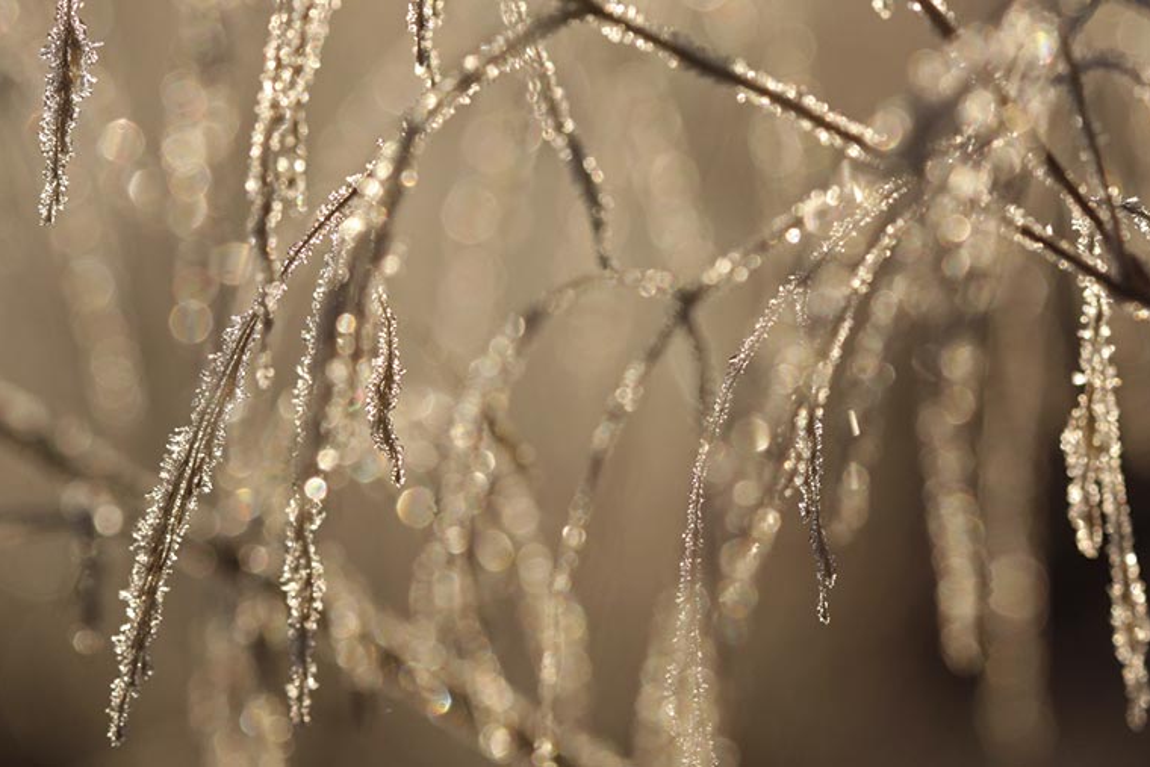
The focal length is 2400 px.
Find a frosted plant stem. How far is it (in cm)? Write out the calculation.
Position in the image: (230, 372)
Edges: (109, 729), (563, 9)
Size in pixels = sqrt((563 - 109)^2 + (729 - 9)^2) = 851 px
True size: about 9.0 cm
Distance from the camera = focal length * true size / size in pixels = 2400 * 9.0 / 851 = 25.4 cm
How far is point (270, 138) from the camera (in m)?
0.256
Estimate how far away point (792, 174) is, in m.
0.361
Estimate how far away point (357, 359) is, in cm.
24.3
